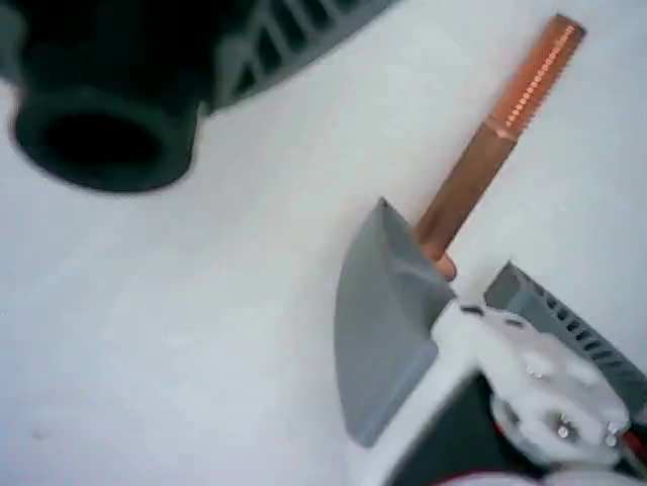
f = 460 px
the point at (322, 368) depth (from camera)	9.3 inches
